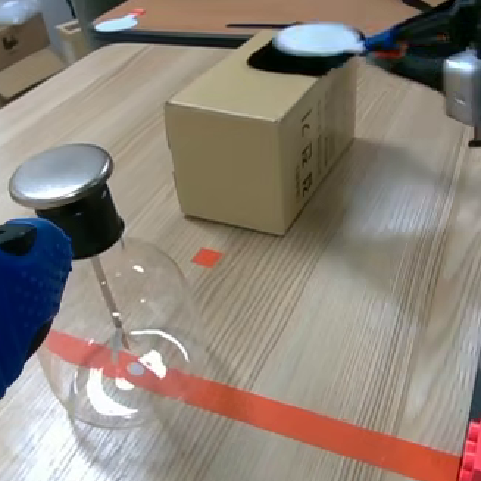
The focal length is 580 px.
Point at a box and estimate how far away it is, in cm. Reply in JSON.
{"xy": [256, 136], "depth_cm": 41.7}
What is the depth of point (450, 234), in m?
0.448
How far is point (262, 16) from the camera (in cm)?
90.3
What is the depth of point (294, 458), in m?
0.311
